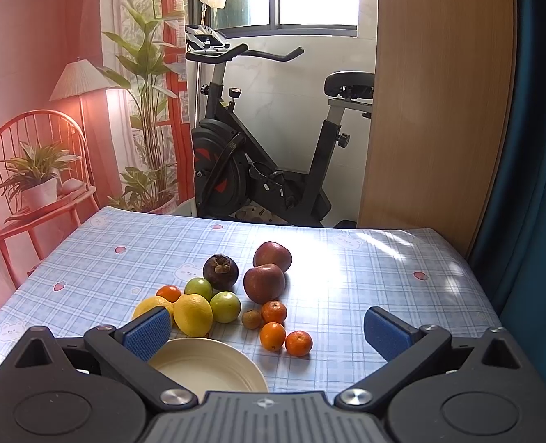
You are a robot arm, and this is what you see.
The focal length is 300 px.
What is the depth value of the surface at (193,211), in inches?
Its depth is about 59.4 inches.
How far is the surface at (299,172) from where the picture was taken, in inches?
It's 48.8 inches away.
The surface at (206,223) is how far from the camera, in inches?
I'd estimate 28.0 inches.
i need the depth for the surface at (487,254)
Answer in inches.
Maybe 23.7 inches.
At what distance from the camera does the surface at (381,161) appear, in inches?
I'd say 27.6 inches.
